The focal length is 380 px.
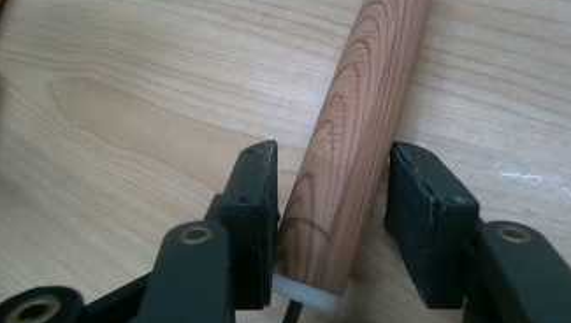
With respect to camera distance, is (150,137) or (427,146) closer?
(427,146)

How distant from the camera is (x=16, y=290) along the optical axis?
16.5 cm

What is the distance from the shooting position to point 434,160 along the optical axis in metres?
0.083

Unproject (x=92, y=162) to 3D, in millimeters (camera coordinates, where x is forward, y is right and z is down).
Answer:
(167, -81, 0)

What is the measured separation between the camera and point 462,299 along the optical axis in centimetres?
7.3

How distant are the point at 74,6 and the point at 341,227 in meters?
0.193

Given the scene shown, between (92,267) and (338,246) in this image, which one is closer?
(338,246)

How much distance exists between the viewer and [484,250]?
0.063m

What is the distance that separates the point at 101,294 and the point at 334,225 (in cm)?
10.9

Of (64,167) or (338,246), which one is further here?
(64,167)

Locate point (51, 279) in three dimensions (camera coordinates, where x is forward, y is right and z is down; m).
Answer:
(0.159, -0.093, 0.048)

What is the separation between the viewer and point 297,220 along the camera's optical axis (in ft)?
0.277

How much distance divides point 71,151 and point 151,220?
2.30 inches

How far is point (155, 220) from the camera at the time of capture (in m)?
0.146

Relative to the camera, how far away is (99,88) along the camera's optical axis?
0.582 feet

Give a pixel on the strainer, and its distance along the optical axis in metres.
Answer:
[361, 116], 0.086 metres

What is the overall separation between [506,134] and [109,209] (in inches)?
5.69

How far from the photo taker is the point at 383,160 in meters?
0.088
